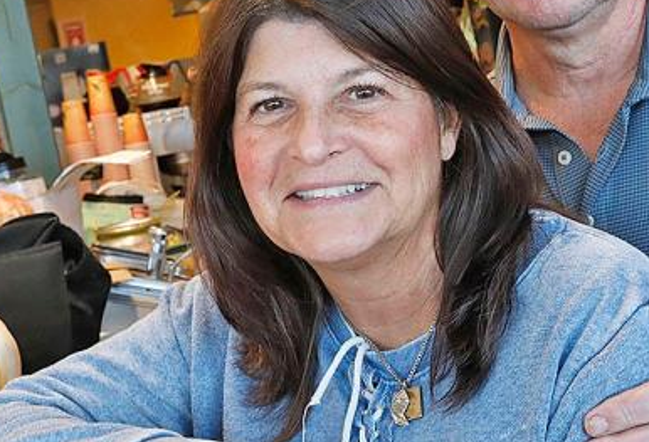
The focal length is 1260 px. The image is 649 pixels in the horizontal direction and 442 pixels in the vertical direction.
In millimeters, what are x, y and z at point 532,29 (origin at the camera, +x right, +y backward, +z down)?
(260, -1563, -242)

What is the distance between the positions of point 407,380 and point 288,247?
0.55 ft

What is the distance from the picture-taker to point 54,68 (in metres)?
5.13

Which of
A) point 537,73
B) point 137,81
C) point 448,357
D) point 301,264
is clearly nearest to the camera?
point 448,357

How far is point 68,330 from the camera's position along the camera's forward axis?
5.13ft

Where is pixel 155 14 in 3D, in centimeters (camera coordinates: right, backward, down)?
(-169, -1306, -210)

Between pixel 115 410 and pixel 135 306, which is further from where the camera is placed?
pixel 135 306

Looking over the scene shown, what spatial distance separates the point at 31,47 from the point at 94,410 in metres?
2.62

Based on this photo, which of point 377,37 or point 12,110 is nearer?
point 377,37

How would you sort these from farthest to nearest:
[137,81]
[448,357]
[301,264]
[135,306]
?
[137,81]
[135,306]
[301,264]
[448,357]

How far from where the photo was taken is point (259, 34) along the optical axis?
1180 mm

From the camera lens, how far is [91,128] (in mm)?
4305

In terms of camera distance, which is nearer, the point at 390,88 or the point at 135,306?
the point at 390,88

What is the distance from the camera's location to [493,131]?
1.23 m

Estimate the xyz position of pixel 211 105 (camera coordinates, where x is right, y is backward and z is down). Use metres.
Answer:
(-0.11, -1.26, -0.11)

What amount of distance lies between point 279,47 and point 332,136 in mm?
97

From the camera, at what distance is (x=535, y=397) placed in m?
1.03

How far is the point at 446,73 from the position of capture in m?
1.18

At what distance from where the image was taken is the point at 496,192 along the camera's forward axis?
3.98ft

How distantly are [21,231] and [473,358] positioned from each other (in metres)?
0.78

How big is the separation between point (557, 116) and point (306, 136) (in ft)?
1.84

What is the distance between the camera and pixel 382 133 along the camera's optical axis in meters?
1.16

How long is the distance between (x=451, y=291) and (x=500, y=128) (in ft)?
0.60
